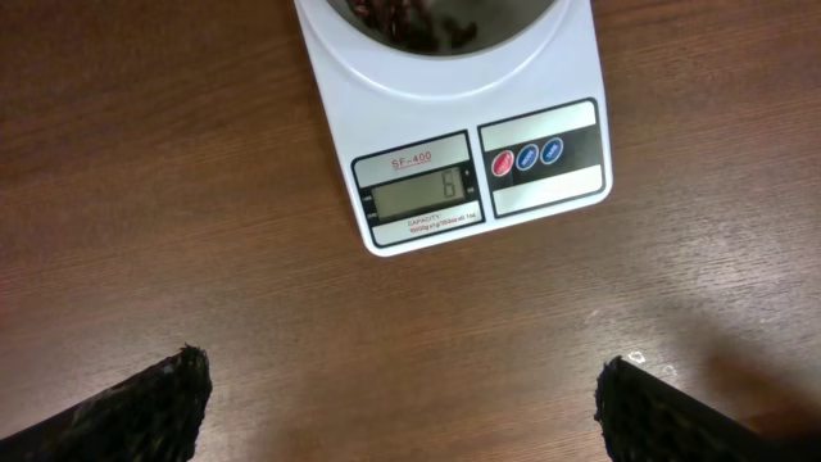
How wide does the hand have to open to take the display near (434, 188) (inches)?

0.7 in

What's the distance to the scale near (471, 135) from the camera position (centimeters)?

23.4 cm

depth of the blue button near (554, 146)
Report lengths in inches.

9.4 in

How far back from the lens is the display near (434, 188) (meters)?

0.242 m

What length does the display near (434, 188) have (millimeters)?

51 mm

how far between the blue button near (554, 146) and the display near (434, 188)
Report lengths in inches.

2.9 in

